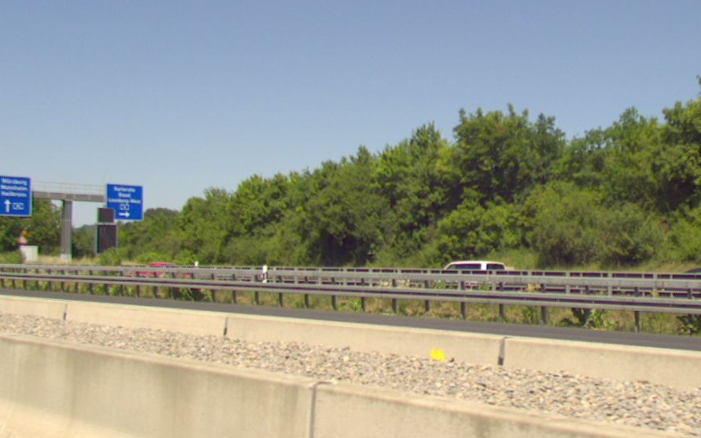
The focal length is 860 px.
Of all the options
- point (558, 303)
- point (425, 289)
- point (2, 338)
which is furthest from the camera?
point (425, 289)

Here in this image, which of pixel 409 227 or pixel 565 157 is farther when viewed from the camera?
pixel 409 227

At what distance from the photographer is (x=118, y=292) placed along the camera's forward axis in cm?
3711

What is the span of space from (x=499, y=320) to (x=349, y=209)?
48791 millimetres

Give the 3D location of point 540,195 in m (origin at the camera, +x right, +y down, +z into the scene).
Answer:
(13.01, -1.58, 57.43)

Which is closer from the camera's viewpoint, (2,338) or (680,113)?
(2,338)

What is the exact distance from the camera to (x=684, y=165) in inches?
1880

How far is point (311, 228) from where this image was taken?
263 ft

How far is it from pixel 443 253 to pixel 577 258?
12.7 meters

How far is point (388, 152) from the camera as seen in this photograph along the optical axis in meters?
78.2

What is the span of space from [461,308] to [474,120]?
1599 inches

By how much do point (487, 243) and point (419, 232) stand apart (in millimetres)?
8748

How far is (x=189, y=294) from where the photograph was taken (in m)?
33.0

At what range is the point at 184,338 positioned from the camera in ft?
28.0

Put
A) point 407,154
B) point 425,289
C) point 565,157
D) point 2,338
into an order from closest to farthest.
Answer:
point 2,338
point 425,289
point 565,157
point 407,154

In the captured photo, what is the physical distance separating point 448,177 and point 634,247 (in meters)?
18.7

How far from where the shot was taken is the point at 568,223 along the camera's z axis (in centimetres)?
5301

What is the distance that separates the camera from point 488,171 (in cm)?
5971

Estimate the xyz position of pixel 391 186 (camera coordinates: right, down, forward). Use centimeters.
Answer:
(375, -273, 7363)

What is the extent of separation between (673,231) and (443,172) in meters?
19.1

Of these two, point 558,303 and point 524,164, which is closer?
point 558,303

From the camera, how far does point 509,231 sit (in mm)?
59004

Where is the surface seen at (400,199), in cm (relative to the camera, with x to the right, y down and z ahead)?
(430, -157, 7084)
